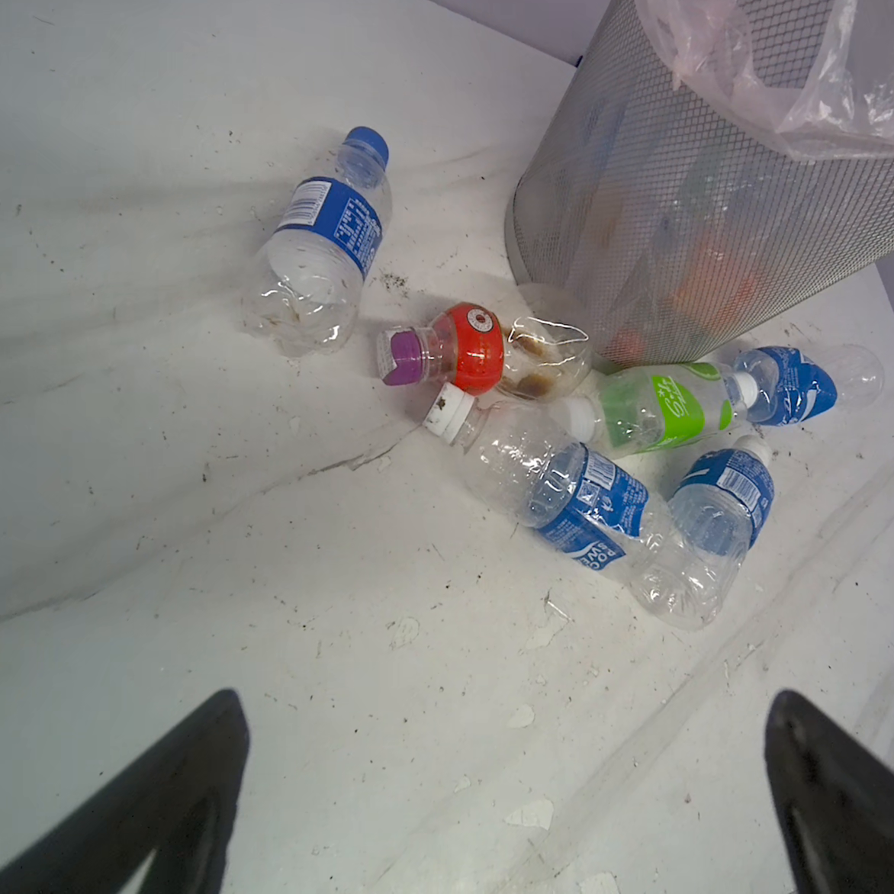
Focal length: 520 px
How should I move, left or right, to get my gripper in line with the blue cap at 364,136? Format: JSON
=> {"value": "left"}
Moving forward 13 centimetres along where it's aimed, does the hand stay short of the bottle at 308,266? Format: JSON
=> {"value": true}
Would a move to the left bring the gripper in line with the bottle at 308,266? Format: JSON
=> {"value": true}
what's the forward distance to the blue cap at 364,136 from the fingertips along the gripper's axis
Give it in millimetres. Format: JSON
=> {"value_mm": 331}
